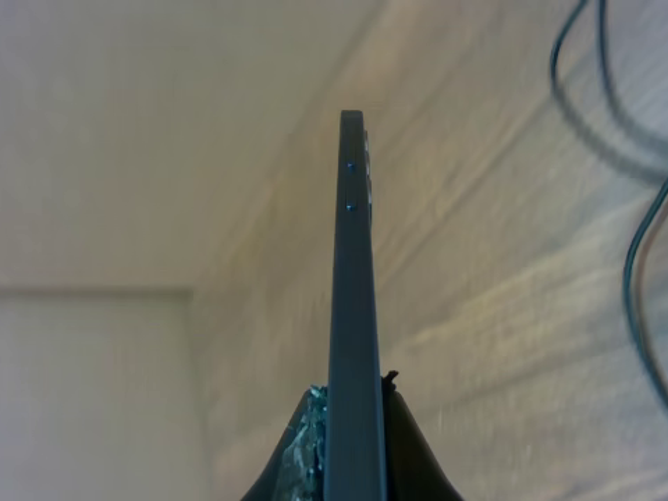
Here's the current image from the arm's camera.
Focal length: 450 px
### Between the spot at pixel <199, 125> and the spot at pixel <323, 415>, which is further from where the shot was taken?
The spot at pixel <199, 125>

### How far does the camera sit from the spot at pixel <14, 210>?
Approx. 0.742 m

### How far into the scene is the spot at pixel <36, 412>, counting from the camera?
Approx. 0.903 m

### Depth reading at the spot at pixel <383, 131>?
Approx. 0.528 m

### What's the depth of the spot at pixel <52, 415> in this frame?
Approx. 0.910 m

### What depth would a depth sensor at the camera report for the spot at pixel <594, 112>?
Approx. 0.319 m

